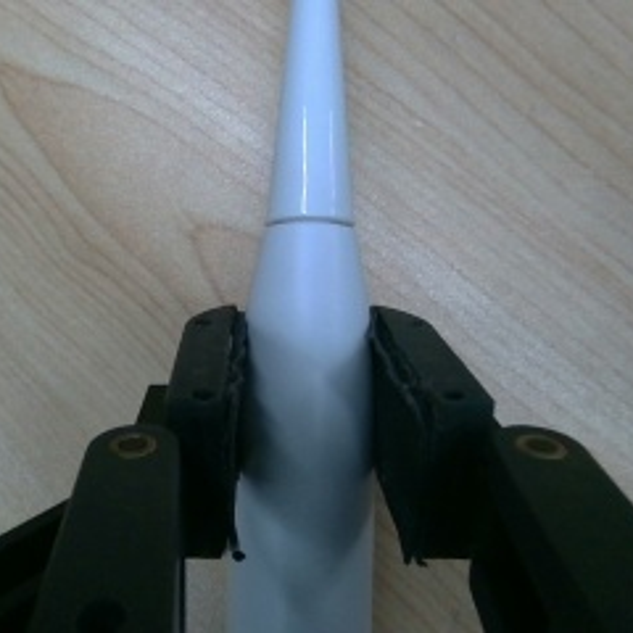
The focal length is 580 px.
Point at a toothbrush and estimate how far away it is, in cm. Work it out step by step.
Pixel: (304, 346)
Edge pixels: (247, 315), (368, 318)
Size in the image = √((368 - 247)² + (318 - 315)²) = 121 px
Real size ≈ 1.9 cm
Distance = focal length × real size / size in the image = 580 × 1.9 / 121 = 9.1 cm
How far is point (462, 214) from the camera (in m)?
0.112
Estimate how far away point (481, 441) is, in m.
0.070
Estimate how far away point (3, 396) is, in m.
0.119
